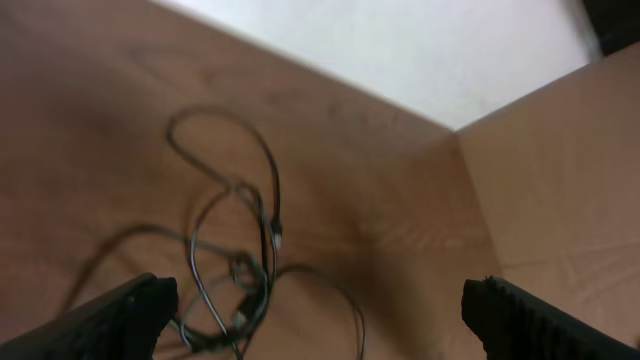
- Say the depth of the surface at [388, 92].
[A] 1228 mm
[B] 733 mm
[C] 438 mm
[D] 262 mm
- [B]
- Estimate depth: the surface at [310, 103].
[A] 582 mm
[B] 280 mm
[C] 2502 mm
[D] 1206 mm
- [A]
- Need depth of the surface at [385, 322] from the camera.
[A] 499 mm
[B] 1934 mm
[C] 983 mm
- [A]
- Check whether the distance from the camera to the surface at [487, 225] exceeds 500 mm.
[A] Yes
[B] No
- [A]
- What's the camera's distance to the surface at [338, 340]?
[A] 256 mm
[B] 713 mm
[C] 154 mm
[D] 427 mm
- [D]
- how far away is the surface at [341, 88] from the camera in this shot
[A] 357 mm
[B] 1268 mm
[C] 2392 mm
[D] 673 mm
- [D]
